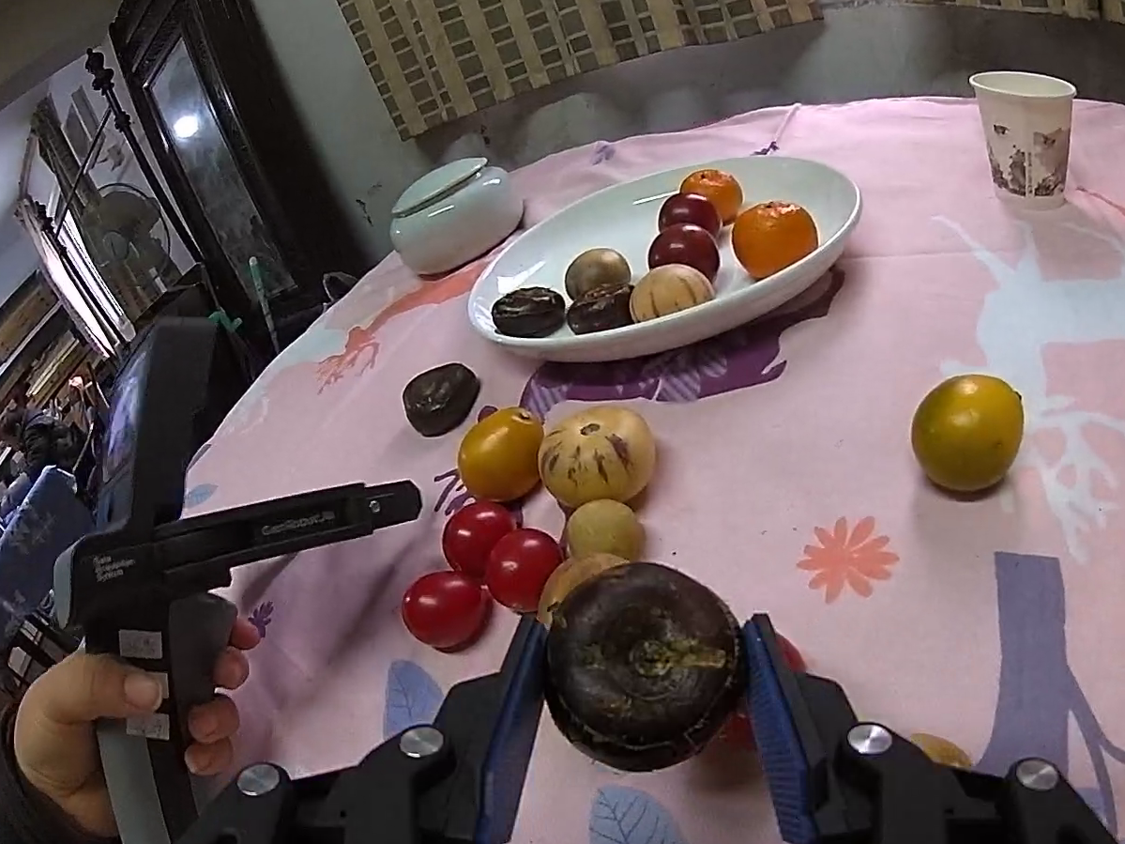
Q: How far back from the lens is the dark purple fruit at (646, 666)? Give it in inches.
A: ~4.1 in.
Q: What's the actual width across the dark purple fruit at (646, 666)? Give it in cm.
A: ~3.7 cm.
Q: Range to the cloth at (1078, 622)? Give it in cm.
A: ~13.5 cm.
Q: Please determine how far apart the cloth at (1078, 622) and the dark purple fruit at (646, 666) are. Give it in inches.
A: ~5.3 in.
